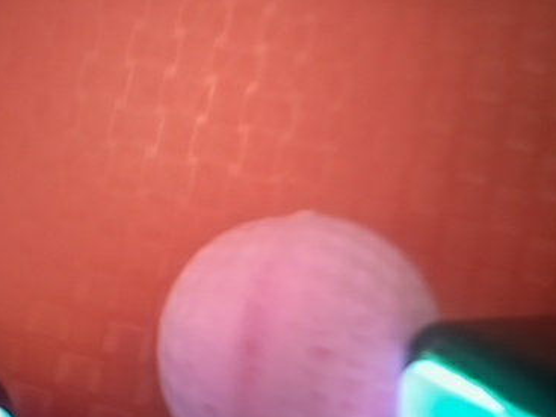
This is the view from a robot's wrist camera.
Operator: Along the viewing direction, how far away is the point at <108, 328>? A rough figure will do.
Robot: The camera is 9 cm from the point at <108, 328>.
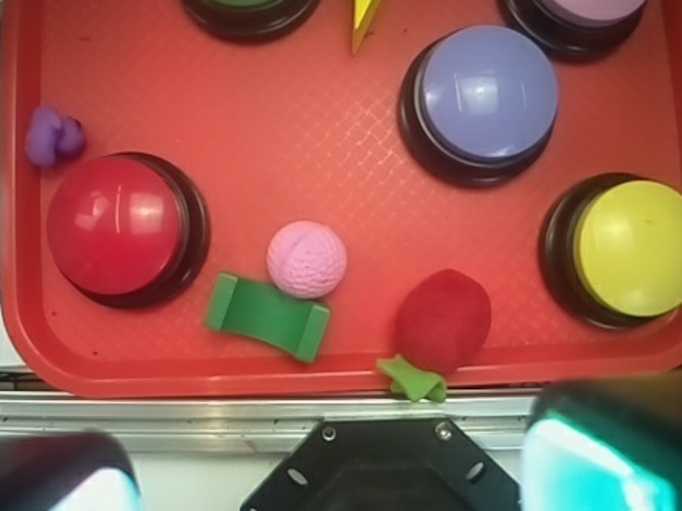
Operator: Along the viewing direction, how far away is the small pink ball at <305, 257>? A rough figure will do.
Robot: The camera is 26 cm from the small pink ball at <305, 257>.
